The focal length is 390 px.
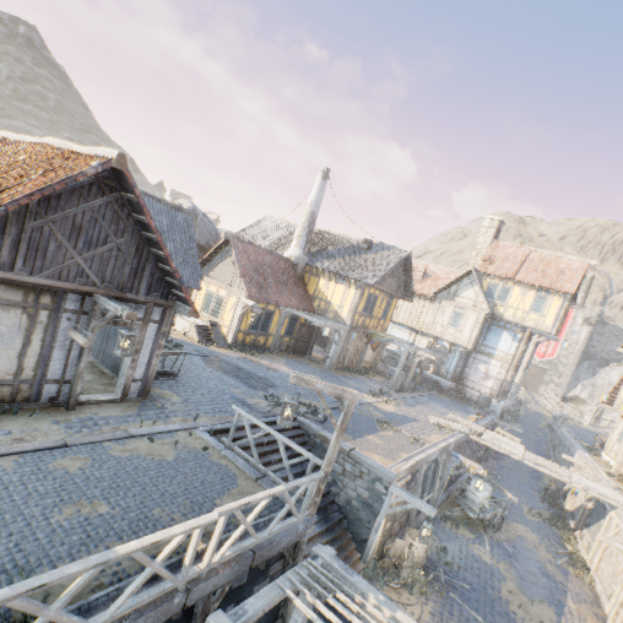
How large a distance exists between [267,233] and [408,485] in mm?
22037

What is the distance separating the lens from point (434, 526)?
16332 mm

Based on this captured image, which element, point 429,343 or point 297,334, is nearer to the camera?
point 297,334

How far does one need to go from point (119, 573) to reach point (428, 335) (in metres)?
31.7

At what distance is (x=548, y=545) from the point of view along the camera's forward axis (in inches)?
715

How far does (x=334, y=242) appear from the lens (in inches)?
1124

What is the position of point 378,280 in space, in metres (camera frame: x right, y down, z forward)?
(4.07, -1.83, 23.92)

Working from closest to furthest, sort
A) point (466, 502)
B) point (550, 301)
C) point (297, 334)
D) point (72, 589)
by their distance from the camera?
point (72, 589), point (466, 502), point (297, 334), point (550, 301)

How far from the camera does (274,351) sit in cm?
2416

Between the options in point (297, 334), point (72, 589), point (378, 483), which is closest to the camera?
point (72, 589)

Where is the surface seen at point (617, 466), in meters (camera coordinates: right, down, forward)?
(17.51, 8.91, 21.84)

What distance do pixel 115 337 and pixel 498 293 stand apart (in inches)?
1075

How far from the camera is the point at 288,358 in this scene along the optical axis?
23.9m

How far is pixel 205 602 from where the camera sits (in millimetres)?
6098

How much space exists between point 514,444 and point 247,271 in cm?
1708

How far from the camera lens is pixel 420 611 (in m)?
11.2

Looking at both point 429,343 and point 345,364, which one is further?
point 429,343

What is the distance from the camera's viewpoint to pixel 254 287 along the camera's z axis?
71.6 feet

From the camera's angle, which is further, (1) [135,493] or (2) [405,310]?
(2) [405,310]

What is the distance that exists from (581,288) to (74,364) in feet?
232

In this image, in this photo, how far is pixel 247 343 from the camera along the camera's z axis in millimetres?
22516

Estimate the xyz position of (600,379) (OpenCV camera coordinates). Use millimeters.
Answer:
(41719, 9938, 55933)

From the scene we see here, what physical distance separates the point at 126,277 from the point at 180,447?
14.3 feet
